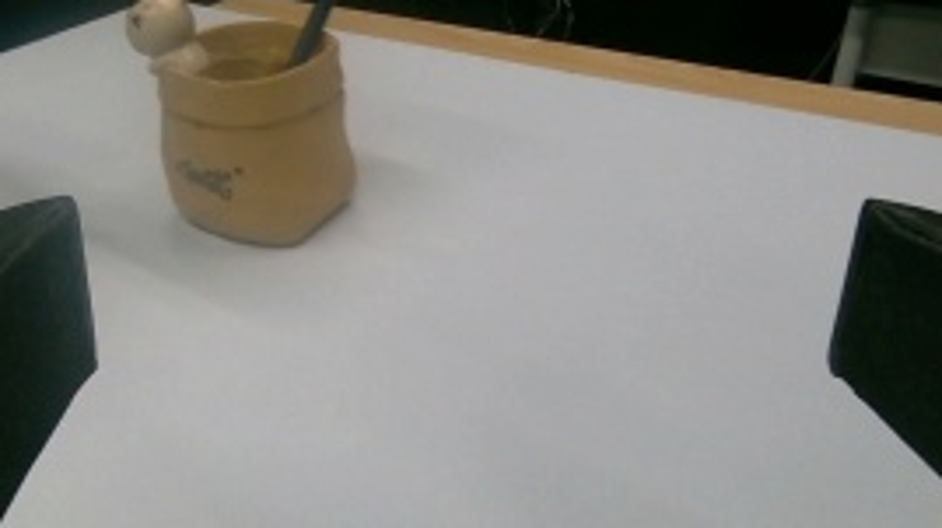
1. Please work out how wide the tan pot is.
76 mm
